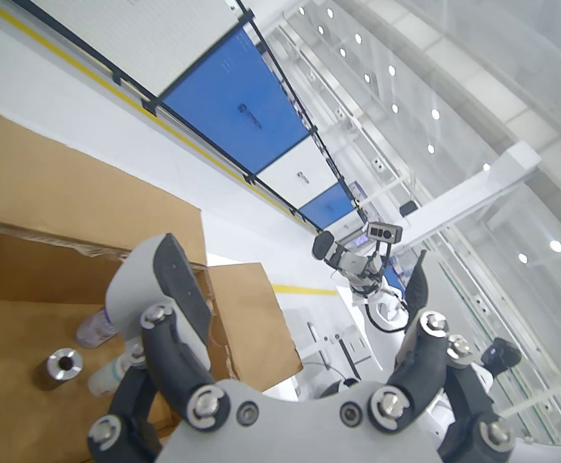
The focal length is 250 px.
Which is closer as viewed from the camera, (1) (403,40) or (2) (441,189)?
(1) (403,40)

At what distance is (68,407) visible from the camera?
0.305 metres

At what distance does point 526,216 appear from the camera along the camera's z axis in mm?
4005

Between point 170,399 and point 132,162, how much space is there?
1910 millimetres

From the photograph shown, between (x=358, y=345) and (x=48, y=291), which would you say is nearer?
(x=48, y=291)

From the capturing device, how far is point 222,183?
2.652 m

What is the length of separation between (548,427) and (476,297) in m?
3.054

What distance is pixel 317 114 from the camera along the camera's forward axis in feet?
19.894

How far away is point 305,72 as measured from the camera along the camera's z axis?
6102 millimetres

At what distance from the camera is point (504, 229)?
468.9 centimetres

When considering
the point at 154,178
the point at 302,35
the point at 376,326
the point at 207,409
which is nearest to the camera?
the point at 207,409

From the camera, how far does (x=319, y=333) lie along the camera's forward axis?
8.442 ft

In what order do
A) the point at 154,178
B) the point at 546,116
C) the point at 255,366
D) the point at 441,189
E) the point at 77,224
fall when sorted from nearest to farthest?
1. the point at 77,224
2. the point at 255,366
3. the point at 154,178
4. the point at 546,116
5. the point at 441,189

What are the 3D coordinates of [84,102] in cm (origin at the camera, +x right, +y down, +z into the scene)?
(-122.0, -80.3, 156.0)

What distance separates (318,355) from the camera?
89.41 inches

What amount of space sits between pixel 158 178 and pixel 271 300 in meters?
1.640

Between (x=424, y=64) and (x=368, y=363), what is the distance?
5381 mm

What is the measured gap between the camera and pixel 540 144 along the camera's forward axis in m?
3.148

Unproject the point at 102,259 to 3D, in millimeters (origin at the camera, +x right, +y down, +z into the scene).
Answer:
(-226, 36, 319)

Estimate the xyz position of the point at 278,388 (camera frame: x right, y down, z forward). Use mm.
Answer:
(-7, 452, 681)

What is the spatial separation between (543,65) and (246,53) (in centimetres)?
404.9

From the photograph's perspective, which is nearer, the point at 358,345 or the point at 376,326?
the point at 376,326

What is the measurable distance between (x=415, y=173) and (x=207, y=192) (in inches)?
209.84
